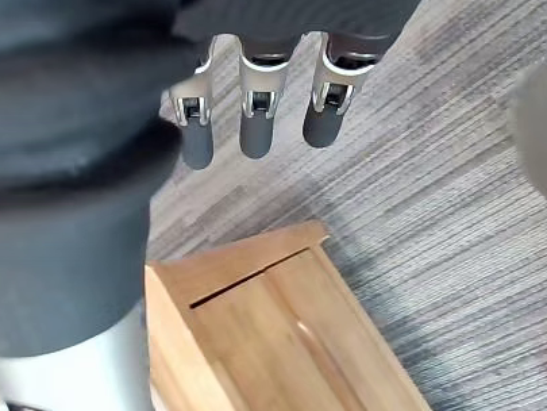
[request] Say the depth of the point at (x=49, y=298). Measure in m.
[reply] It's roughly 0.059 m from the lens.
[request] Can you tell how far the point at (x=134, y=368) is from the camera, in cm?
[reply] Close to 7.7 cm.
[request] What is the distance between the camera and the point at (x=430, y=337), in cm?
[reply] Somewhere near 61.4 cm.
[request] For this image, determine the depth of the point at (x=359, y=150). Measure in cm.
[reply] Its depth is about 61.3 cm.
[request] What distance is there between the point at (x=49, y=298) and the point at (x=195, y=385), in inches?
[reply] Just about 9.7 in.
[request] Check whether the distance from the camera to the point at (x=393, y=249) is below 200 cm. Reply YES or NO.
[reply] YES.
